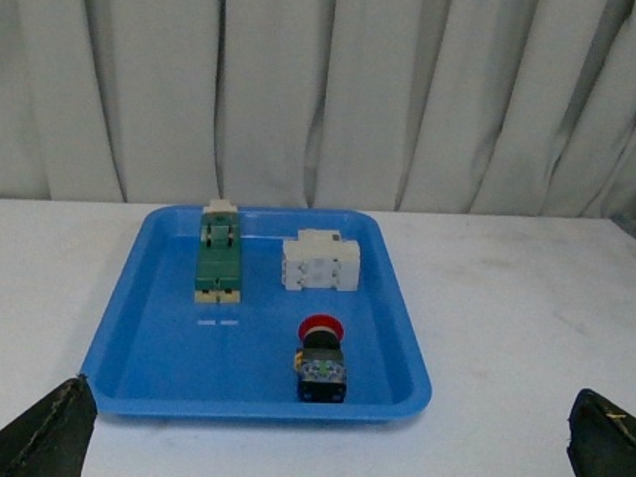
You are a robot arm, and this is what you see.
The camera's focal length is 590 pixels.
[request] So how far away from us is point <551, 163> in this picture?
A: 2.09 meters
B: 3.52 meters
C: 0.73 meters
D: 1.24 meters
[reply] C
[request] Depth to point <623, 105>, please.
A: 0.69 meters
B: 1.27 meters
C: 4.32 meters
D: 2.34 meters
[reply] A
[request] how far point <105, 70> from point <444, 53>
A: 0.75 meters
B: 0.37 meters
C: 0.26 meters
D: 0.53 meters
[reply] B
